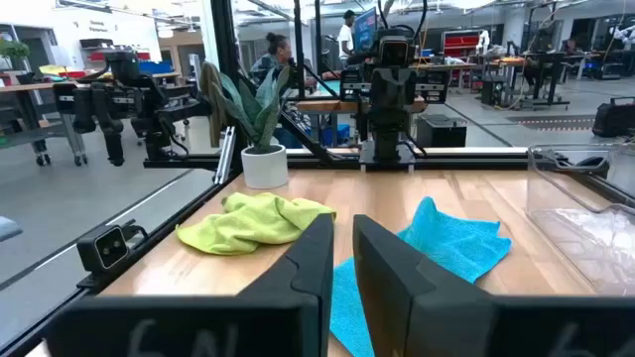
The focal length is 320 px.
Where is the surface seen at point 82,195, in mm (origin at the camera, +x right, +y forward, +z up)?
(-2148, 2915, -151)

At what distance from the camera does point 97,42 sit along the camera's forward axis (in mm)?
4129

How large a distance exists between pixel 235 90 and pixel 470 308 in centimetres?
65.8

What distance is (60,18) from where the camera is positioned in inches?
153.02

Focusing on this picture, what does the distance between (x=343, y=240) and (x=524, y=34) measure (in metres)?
5.766

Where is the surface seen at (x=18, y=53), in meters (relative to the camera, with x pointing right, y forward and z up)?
(-3.006, 3.207, 1.265)

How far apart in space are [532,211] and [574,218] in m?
0.056

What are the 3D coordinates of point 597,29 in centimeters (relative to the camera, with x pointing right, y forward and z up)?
(412.8, 472.8, 221.9)

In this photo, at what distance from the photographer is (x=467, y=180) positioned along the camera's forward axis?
65.7 cm

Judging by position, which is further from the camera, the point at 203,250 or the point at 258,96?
the point at 258,96

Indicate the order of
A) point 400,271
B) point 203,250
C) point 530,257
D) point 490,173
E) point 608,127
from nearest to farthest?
point 400,271 < point 530,257 < point 203,250 < point 490,173 < point 608,127

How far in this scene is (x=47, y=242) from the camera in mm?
2153

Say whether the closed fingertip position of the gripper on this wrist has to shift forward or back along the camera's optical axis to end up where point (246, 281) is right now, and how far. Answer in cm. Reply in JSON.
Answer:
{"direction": "forward", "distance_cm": 28.1}

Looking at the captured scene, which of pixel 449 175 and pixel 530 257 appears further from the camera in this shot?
pixel 449 175

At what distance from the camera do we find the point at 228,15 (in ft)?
2.269

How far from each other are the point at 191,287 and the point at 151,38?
5186 mm

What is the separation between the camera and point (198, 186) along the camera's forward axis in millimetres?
808

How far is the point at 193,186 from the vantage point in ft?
2.661

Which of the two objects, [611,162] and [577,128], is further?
[577,128]

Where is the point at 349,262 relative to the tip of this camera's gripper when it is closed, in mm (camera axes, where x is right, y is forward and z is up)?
(28, 291, -84)

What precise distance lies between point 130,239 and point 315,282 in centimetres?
48.8

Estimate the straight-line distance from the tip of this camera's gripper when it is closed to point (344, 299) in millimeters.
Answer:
259

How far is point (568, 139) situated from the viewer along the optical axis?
3.361 meters

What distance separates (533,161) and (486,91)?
16.747 feet

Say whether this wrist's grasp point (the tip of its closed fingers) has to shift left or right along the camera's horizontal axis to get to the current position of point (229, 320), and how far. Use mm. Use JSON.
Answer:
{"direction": "left", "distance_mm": 20}

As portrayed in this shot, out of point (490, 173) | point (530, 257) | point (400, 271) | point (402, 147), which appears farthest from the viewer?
point (402, 147)

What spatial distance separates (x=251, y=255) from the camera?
17.37 inches
